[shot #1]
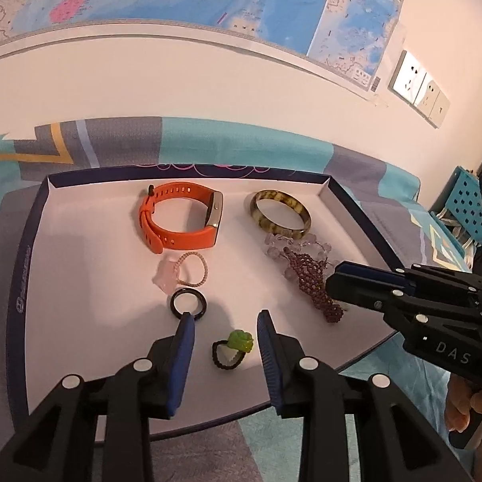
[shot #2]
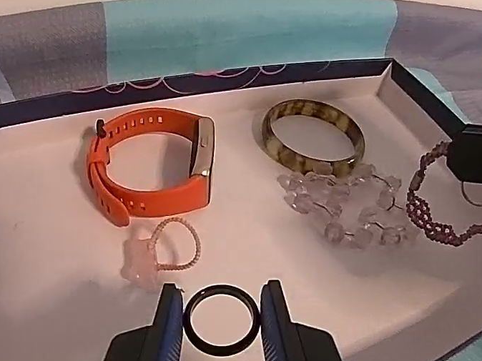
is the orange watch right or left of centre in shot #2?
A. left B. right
A
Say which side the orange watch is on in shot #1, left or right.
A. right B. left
B
